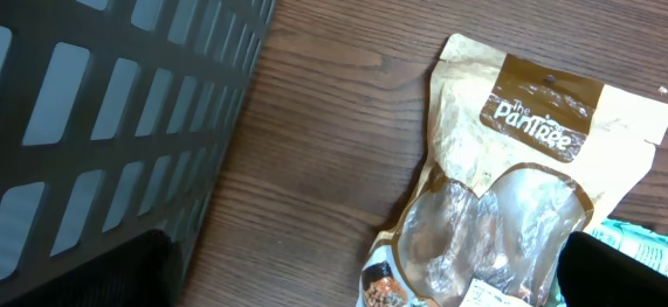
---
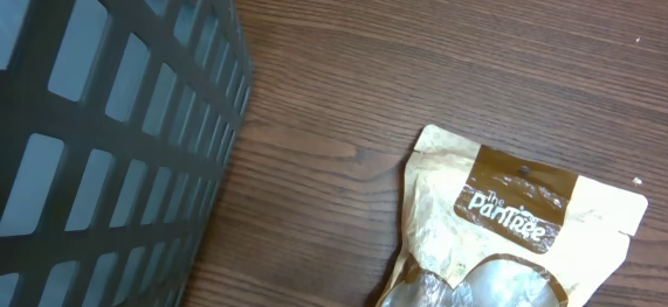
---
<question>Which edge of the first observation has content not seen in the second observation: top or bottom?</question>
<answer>bottom</answer>
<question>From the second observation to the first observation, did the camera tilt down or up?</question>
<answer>down</answer>
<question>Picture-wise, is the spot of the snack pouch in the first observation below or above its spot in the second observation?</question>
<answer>above</answer>
